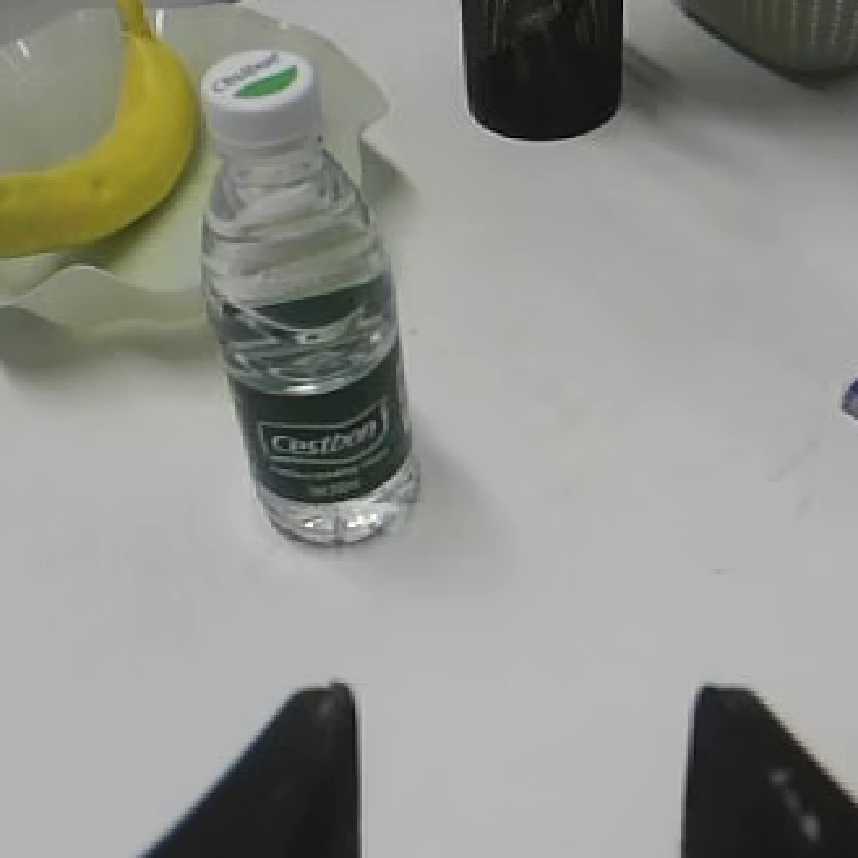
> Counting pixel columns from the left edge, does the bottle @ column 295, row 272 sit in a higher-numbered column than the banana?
yes
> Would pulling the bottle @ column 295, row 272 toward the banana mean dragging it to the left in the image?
yes
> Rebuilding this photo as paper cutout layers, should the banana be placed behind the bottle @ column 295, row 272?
yes
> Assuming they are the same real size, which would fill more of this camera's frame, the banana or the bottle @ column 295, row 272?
the bottle
